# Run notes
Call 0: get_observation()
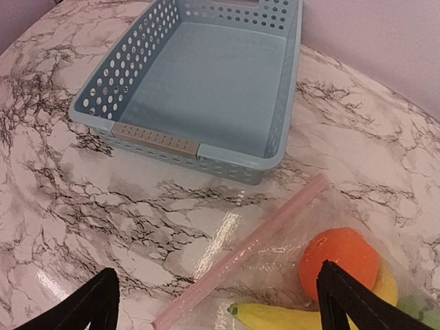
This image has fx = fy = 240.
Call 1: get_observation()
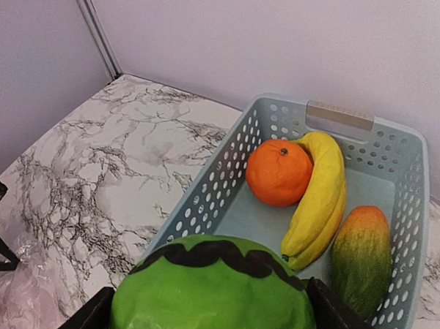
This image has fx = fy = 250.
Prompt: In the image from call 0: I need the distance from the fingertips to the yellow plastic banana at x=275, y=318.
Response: Around 99 millimeters, I'd say.

